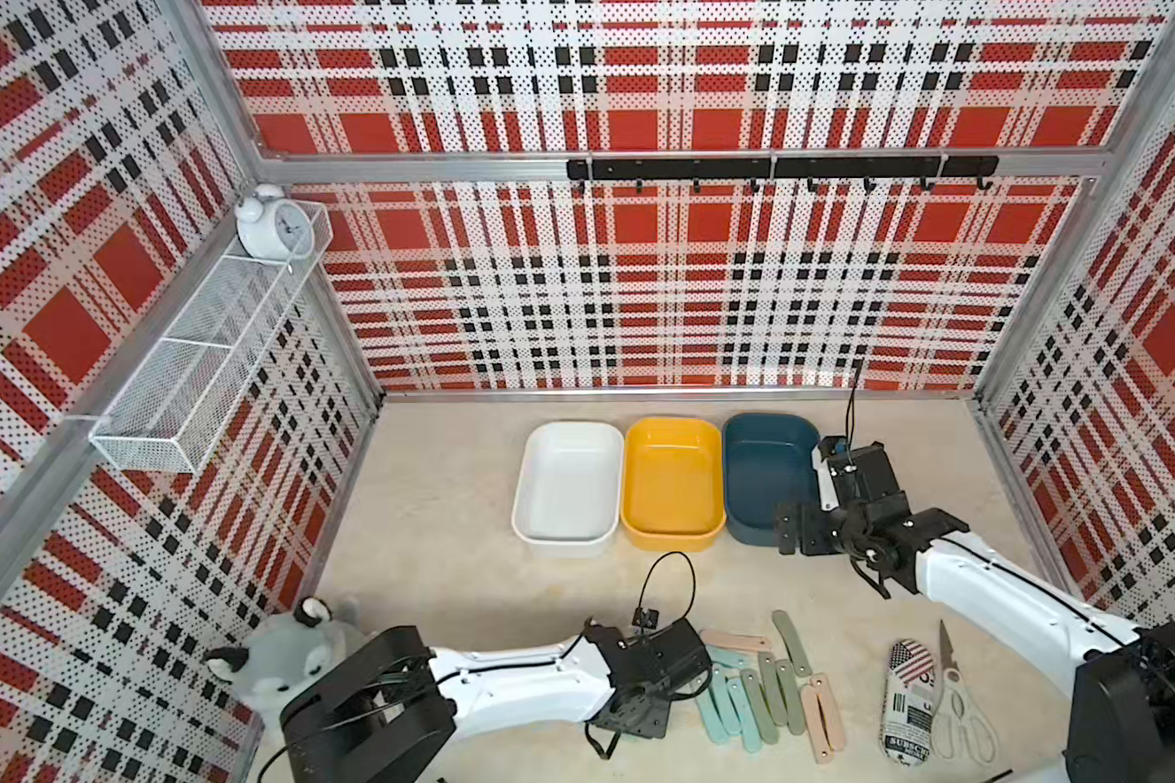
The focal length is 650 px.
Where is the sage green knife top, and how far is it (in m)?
(780, 618), 0.953 m
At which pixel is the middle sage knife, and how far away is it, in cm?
(769, 682), 88.1 cm
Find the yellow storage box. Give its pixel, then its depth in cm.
(672, 495), 108.5 cm
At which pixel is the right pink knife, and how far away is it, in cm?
(826, 728), 84.0 cm
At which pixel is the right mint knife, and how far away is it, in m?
(752, 741), 0.835 m
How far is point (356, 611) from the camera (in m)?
0.930
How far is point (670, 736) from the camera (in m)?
0.846
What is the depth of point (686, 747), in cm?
83.9
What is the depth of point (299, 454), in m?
1.035
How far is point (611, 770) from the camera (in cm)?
81.7
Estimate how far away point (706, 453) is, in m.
1.136
